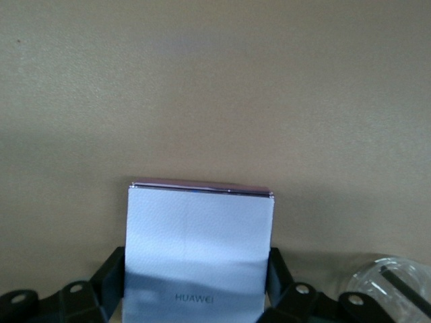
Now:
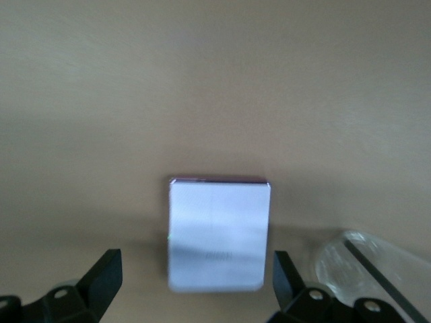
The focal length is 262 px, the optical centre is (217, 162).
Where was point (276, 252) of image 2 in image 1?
on the gripper
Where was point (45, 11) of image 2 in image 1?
out of view
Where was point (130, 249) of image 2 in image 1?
hidden
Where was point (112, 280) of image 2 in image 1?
on the gripper
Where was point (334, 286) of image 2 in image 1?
out of view
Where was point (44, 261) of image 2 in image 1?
out of view
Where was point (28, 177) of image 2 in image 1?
out of view
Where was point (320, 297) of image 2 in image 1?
on the gripper
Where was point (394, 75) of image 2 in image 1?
out of view
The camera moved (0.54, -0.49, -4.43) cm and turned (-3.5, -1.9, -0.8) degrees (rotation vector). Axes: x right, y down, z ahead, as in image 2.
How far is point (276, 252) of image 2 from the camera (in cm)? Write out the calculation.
Match in image 1: it moves with the camera, so can't triangulate
Estimated depth ~ 14.3 cm
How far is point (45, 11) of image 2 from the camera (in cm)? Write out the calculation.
Match in image 1: out of view, so can't triangulate
Estimated depth ~ 17.8 cm
